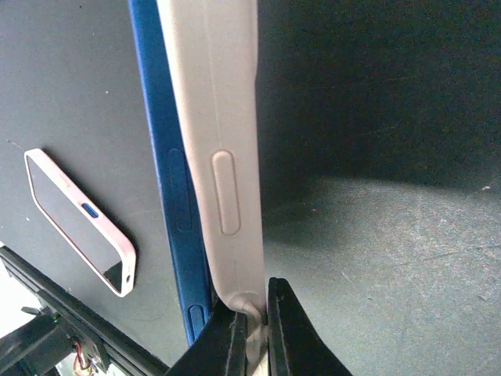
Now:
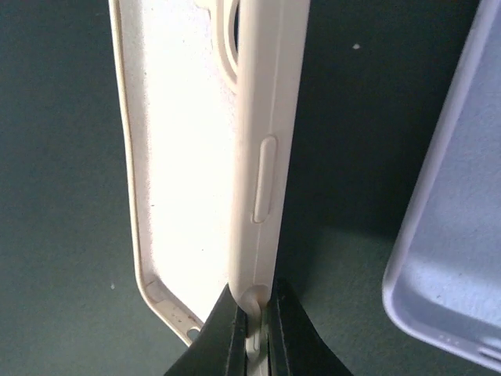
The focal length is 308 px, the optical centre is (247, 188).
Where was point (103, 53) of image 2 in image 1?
out of view
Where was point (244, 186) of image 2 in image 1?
moved
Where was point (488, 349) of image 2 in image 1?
out of view
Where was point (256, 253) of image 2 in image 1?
moved
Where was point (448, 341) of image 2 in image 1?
out of view
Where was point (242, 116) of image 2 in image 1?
moved
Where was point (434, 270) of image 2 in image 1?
out of view
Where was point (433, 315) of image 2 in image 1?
out of view
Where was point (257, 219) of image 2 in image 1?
moved
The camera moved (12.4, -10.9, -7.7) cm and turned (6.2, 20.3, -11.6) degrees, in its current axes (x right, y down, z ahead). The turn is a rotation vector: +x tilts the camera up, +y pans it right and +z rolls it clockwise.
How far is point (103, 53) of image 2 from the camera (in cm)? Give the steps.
In image 1: out of view, so can't triangulate
Depth: about 13.3 cm
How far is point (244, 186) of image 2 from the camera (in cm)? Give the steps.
In image 1: it moved, so can't triangulate
Depth: about 6.3 cm
